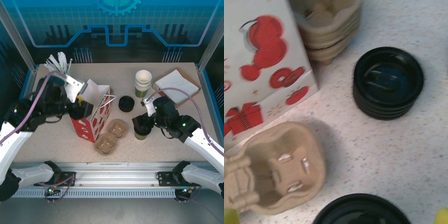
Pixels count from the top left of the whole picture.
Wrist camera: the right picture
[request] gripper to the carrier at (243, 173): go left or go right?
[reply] Left.
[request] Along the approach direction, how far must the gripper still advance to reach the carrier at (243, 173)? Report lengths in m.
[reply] About 0.164 m.
